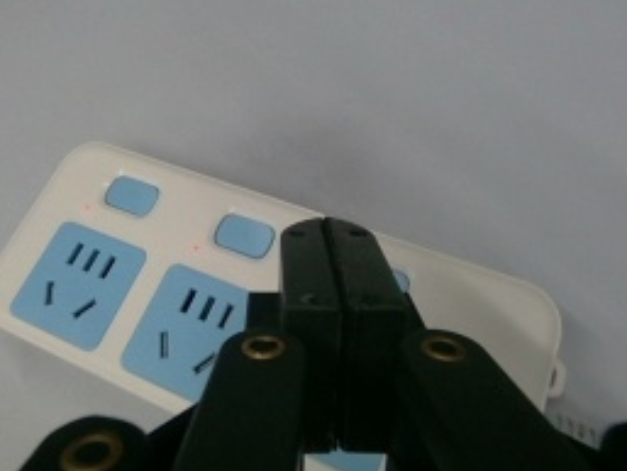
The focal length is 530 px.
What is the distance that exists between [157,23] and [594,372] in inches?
8.80

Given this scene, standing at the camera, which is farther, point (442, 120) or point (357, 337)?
point (442, 120)

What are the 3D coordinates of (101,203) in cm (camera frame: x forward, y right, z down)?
(17.1, -7.1, -1.1)

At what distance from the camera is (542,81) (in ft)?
0.685

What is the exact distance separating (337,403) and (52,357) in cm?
14.3

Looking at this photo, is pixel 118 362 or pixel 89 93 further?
pixel 89 93

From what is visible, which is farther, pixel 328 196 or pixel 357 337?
pixel 328 196

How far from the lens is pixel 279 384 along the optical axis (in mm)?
63

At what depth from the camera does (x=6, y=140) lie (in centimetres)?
22.1

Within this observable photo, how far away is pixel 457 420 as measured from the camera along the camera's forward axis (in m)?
0.059

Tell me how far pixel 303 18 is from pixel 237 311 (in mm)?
144

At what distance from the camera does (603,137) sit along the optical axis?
0.197 meters

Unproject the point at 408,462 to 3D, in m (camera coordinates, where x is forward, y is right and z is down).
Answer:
(0.067, 0.012, 0.028)

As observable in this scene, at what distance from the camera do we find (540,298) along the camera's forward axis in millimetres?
152

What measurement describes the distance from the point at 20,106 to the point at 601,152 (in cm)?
23.8

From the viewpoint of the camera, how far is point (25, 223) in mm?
170

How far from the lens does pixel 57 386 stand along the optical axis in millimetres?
177
